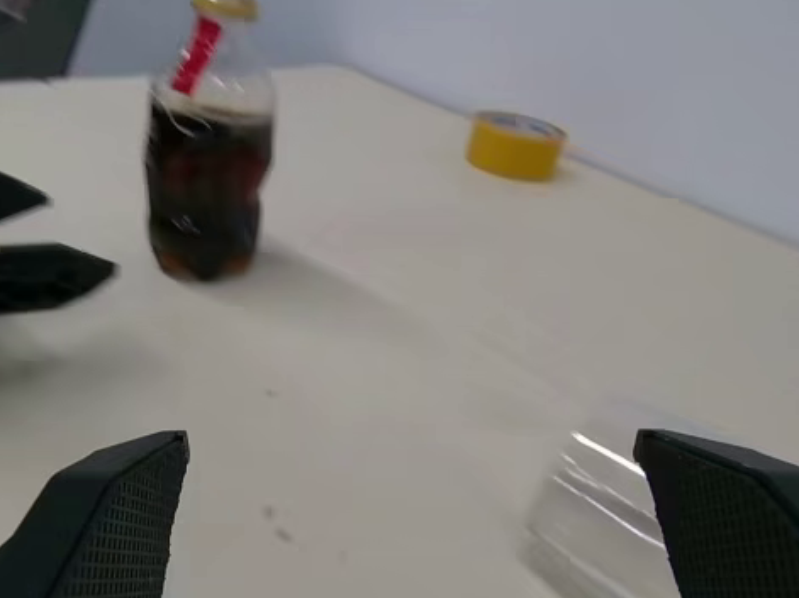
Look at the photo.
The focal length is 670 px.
Which of the yellow cap seen at 516,146 or the bottle seen at 211,121 could be slid left, as the camera sees it, without getting any closer to the other? Answer: the bottle
If the column index for the yellow cap seen at 516,146 were accidentally copied from the drink, would it be too small or too large, with columns numbered left to right? Answer: too small
Sliding the camera sideways to centre the drink, which way should it move, right or left? Answer: left
Moving the drink and the yellow cap seen at 516,146 only sideways so that one eclipses the other as seen from the camera, which does the eclipsing, the yellow cap seen at 516,146 or the drink? Answer: the drink
If the left and right halves of the photo were swapped, would the bottle seen at 211,121 end up in the left half? Answer: no
If the two objects were actually the same size, which would look bigger in the image, the drink or the yellow cap seen at 516,146? Answer: the drink
